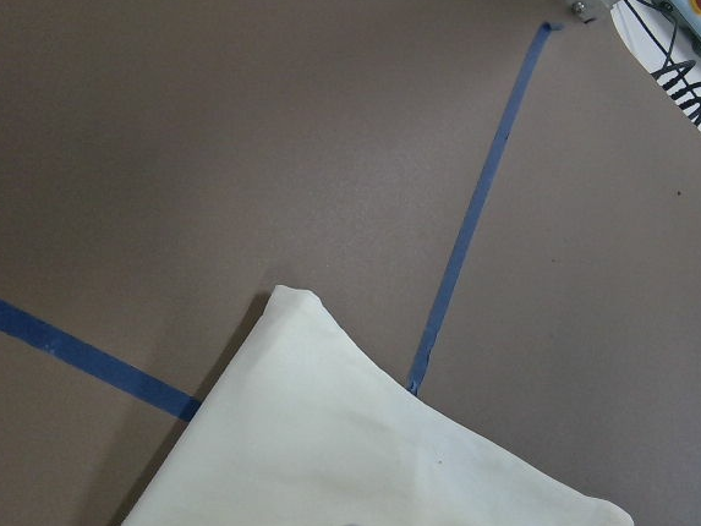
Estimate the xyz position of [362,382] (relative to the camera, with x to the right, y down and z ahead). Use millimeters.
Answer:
(6, 60, 288)

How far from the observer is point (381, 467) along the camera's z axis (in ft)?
0.934

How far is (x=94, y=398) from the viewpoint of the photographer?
22.3 cm

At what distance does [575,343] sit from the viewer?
0.382 meters

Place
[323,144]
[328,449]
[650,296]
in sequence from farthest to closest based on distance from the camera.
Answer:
[650,296] → [323,144] → [328,449]

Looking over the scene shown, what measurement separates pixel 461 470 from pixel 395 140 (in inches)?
7.38

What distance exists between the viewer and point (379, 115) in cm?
32.3

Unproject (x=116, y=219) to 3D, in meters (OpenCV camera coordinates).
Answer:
(-0.099, -0.018, 0.239)

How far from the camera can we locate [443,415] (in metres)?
0.312

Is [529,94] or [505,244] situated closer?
[505,244]

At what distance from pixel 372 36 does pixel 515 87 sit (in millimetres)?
116

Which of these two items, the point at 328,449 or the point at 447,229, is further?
the point at 447,229

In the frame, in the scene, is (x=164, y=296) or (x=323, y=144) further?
(x=323, y=144)

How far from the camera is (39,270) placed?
22.1cm

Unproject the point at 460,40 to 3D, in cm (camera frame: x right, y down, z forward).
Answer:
(7.0, -14.2, 36.8)

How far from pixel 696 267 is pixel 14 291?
19.33 inches

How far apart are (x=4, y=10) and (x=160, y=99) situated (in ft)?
0.225

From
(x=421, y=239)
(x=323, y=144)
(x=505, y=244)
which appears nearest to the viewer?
(x=323, y=144)

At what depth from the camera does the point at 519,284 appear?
0.362 m

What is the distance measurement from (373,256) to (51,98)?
0.549 ft

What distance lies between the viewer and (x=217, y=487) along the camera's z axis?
24.1 cm

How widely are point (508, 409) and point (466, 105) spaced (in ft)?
0.618

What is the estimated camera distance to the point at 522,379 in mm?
351
